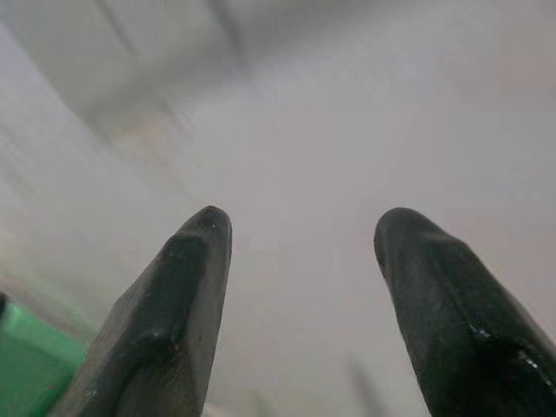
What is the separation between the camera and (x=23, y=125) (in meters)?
0.315

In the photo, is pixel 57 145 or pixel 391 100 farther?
pixel 57 145

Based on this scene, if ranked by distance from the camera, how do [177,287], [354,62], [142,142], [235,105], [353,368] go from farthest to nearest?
[353,368]
[142,142]
[235,105]
[354,62]
[177,287]

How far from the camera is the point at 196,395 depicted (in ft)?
0.223

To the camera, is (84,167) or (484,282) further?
(84,167)

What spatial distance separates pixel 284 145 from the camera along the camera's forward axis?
176 millimetres

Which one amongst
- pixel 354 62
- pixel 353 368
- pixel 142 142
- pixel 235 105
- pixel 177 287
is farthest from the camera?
pixel 353 368

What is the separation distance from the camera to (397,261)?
86mm

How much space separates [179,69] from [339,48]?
0.270 ft

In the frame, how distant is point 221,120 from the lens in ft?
0.606

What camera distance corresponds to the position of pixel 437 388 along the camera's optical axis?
67 mm

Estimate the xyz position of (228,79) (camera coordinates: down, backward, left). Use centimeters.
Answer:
(-5.8, -16.4, 2.3)

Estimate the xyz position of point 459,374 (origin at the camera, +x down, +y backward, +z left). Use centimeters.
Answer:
(3.0, -6.1, -3.2)

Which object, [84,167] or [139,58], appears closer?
[139,58]

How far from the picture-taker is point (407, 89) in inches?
5.09

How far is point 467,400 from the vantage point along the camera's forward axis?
0.061 m

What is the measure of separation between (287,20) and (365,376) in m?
0.285

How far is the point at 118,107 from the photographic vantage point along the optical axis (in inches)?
8.58

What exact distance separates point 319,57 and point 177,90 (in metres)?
0.083

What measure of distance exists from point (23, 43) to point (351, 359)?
0.328 m

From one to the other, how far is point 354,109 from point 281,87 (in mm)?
33

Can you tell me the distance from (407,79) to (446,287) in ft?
0.289

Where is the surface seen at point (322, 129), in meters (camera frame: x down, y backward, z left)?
(-0.034, -0.159, -0.020)
